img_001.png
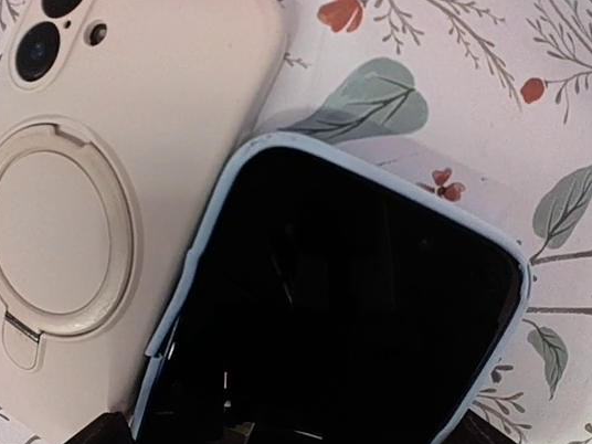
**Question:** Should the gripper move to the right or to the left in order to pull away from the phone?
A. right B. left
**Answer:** A

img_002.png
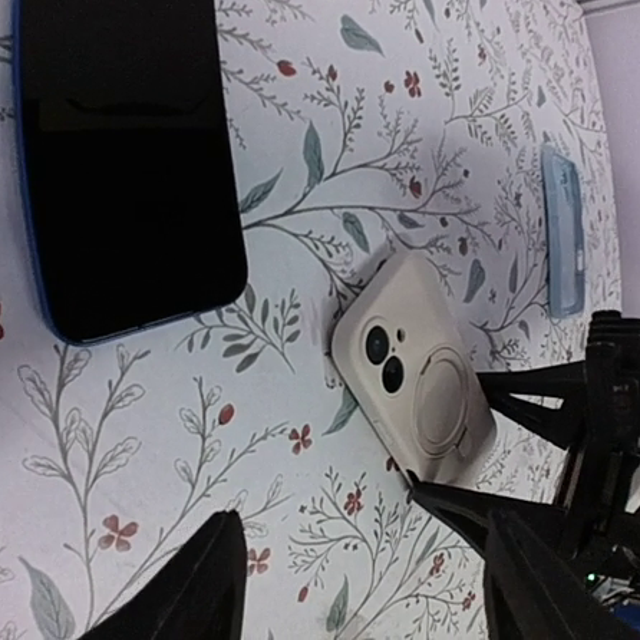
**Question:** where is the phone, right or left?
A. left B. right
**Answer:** A

